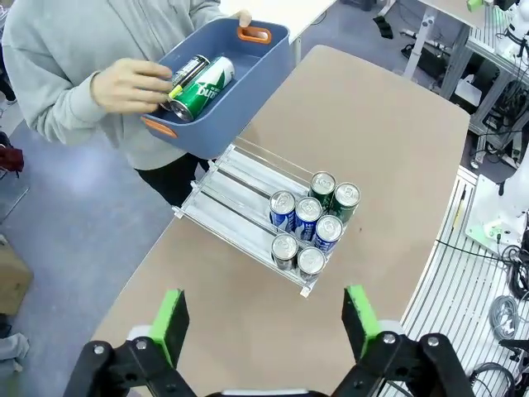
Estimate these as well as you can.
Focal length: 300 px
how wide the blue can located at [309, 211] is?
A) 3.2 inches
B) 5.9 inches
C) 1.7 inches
C
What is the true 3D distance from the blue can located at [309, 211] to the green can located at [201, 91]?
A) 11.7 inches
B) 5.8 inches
A
